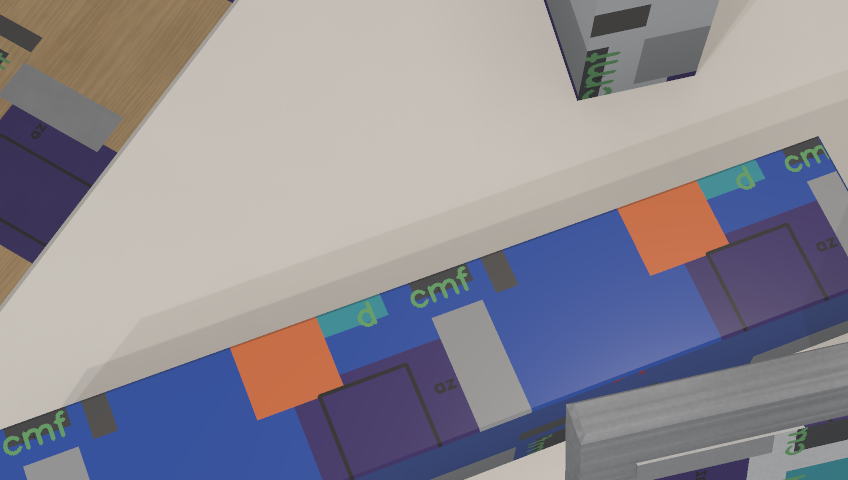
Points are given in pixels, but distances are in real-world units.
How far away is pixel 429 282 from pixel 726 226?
0.256 feet

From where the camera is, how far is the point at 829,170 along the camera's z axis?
45.6cm

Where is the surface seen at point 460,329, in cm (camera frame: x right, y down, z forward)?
(0.9, 2.2, 43.5)

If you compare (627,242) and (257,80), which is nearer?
(627,242)

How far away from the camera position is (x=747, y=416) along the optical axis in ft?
0.88

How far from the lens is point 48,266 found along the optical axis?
48.1 cm

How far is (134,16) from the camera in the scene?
1.62 meters

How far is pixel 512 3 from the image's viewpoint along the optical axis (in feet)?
1.71

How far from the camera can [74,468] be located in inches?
16.46

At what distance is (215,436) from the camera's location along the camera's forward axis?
0.42 m

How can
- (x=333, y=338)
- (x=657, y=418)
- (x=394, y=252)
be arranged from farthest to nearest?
1. (x=394, y=252)
2. (x=333, y=338)
3. (x=657, y=418)

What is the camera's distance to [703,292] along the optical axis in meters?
0.44

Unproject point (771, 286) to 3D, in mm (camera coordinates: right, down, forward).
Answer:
(88, 12, 442)

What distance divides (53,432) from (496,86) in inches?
6.59

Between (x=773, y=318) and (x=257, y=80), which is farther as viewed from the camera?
(x=257, y=80)

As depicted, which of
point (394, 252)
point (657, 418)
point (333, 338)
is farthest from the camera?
point (394, 252)

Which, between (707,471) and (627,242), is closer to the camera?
(707,471)

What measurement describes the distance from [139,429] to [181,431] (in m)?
0.01

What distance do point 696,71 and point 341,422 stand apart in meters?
0.16

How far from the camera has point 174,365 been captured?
470 mm

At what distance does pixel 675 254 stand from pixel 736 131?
7.3 cm

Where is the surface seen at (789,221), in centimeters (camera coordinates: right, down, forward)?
(9.4, -0.5, 45.0)

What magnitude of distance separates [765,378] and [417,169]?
9.38 inches
